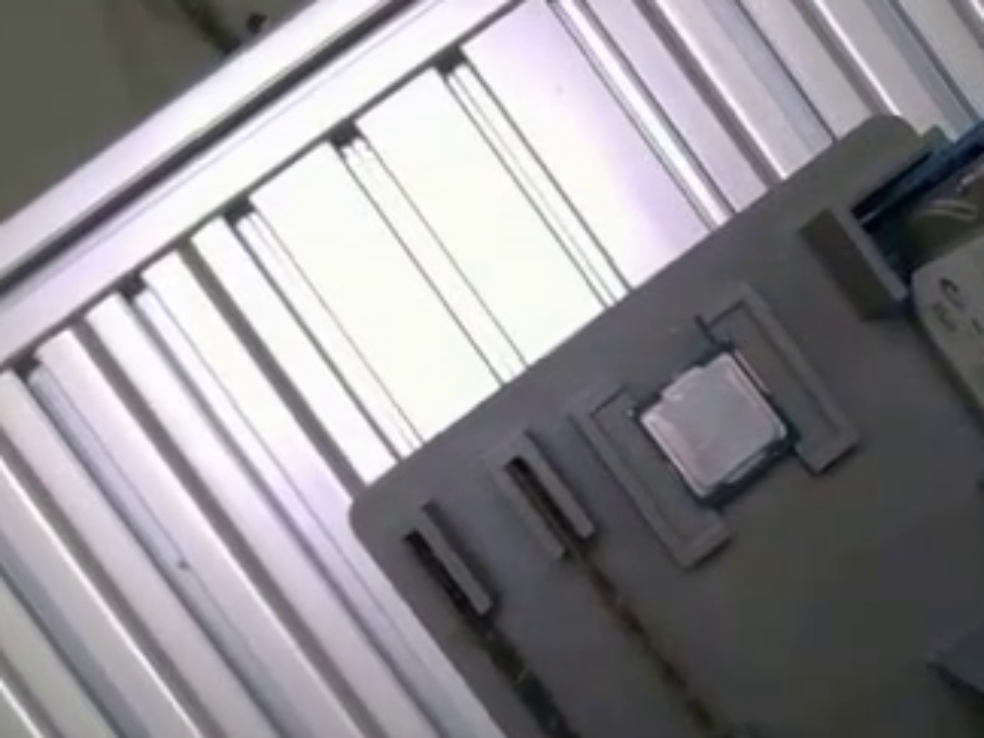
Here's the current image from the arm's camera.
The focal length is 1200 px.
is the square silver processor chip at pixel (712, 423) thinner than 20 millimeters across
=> Nope.
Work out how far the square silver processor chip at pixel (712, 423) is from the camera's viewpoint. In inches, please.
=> 13.7
